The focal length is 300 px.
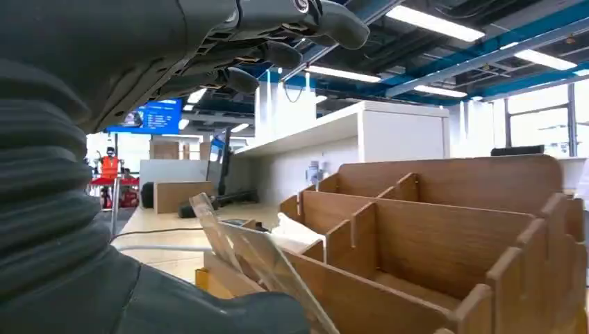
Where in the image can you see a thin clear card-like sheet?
(243, 264)

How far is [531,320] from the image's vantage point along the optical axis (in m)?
0.13

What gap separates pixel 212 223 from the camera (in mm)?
200

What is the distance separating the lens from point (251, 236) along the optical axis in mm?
114

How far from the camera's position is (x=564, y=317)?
149 mm
